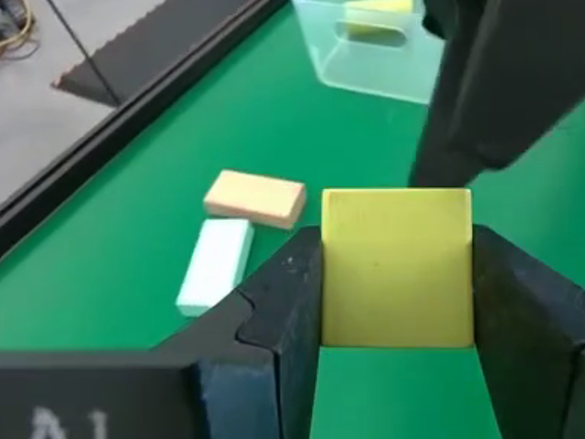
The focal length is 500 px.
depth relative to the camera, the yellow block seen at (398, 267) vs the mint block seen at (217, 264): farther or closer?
closer
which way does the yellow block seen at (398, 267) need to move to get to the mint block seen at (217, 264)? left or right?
left
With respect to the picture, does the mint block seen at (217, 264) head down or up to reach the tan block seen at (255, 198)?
up
